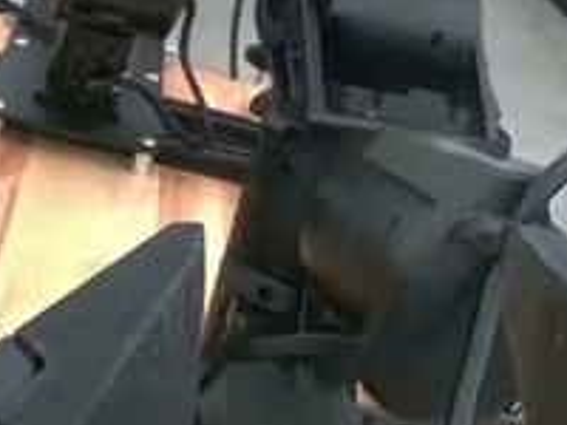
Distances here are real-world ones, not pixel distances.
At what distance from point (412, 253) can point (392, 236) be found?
0.034 feet

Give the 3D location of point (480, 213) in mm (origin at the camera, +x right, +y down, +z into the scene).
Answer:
(54, 0, 252)

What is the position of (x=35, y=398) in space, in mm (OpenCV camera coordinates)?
(-17, 13, 66)

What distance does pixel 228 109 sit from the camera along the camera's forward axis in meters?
0.78

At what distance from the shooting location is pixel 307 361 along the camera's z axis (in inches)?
12.23

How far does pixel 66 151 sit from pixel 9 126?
44 mm

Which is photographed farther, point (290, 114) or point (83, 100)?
point (83, 100)

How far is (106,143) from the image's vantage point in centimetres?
65.4

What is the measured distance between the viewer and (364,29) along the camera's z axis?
303mm

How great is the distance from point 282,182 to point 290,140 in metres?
0.01

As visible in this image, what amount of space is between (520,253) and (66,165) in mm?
567

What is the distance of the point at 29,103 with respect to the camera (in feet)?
2.13

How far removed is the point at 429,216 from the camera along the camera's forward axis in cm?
25.5

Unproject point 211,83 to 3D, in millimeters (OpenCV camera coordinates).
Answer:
(-64, -115, 808)

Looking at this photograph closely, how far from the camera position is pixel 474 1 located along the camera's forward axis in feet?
1.08

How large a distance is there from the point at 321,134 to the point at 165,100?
0.43m

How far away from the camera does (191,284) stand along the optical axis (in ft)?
0.30

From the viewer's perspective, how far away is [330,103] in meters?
0.30

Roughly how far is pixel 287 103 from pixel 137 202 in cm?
35.1
